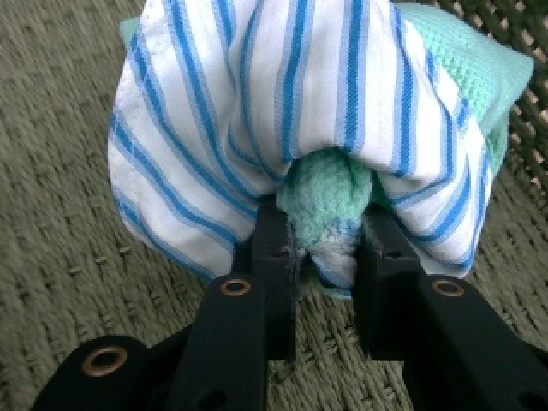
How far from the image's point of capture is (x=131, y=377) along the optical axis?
55 millimetres

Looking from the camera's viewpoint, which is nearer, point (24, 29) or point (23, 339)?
point (23, 339)

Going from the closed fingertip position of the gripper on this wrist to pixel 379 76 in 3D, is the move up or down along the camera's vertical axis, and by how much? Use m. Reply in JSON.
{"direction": "up", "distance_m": 0.033}

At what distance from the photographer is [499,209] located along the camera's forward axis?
0.593 feet

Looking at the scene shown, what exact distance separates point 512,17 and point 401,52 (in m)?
0.118

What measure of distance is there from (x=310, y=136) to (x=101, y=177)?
12.7 centimetres

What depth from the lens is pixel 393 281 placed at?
0.076 meters

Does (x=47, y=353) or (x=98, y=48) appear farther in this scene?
(x=98, y=48)

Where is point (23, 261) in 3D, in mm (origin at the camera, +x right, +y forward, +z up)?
(-106, 158, -24)

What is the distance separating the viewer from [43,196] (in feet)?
0.545

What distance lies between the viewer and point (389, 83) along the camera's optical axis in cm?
7.5

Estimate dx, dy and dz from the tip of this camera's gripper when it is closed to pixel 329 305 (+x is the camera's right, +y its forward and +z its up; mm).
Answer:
(11, 49, -37)

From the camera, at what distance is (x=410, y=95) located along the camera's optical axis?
3.00 inches

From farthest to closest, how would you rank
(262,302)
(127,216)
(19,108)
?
(19,108)
(127,216)
(262,302)

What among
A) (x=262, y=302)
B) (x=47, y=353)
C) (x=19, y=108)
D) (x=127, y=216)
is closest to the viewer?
(x=262, y=302)

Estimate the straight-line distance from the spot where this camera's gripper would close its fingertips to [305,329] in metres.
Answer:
0.066

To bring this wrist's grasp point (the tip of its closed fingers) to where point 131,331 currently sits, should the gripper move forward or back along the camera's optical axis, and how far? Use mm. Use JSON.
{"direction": "forward", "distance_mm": 41}

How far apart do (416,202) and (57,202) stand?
15.2cm

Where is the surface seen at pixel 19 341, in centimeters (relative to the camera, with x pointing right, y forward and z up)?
(-10.1, 14.9, -5.4)

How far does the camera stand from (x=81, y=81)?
0.182 meters

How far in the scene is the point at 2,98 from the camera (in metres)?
0.177

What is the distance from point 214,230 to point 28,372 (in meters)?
0.111

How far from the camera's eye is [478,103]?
92 mm

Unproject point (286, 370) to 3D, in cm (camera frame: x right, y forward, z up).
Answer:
(0.6, 15.4, -6.9)

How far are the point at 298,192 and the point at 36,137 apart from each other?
14.5cm

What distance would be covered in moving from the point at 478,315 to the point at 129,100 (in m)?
0.090
